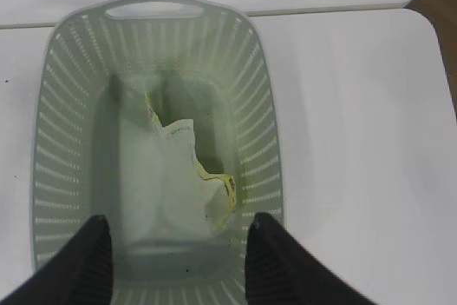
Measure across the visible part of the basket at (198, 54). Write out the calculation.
Physical span ≈ 15.6 cm
Edges: (33, 168), (279, 160)
Span in pixels = √((279 − 33)² + (168 − 160)²) = 246 px
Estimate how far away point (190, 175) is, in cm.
34.9
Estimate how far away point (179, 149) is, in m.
0.35
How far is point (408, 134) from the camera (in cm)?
36.4
